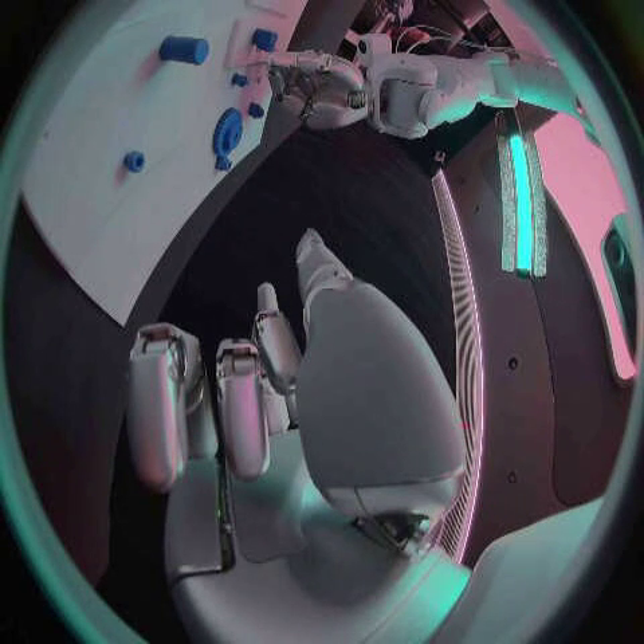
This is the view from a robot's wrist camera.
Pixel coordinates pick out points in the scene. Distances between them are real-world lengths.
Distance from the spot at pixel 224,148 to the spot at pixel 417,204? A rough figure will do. Straight line: 174 cm.
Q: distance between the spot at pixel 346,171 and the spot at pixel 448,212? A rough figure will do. Roughly 144 cm.
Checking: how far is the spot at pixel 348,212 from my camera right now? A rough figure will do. 91 cm, roughly.
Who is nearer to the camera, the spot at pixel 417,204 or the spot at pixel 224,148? The spot at pixel 224,148 is closer.
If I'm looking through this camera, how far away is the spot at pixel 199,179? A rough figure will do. I'd say 21 cm.
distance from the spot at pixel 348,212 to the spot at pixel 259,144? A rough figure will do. Around 65 cm.
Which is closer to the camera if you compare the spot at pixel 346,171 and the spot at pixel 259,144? I'd say the spot at pixel 259,144.
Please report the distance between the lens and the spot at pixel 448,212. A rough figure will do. The depth is 158 cm.
